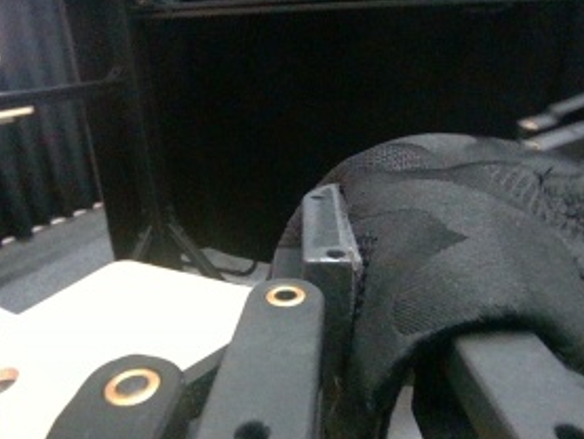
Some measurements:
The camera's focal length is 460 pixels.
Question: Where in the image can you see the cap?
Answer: (500, 262)

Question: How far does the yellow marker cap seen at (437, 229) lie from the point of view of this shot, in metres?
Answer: yellow marker cap not visible

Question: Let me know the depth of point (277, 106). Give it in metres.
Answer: 1.42 m

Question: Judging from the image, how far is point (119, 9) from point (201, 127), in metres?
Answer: 0.45 m

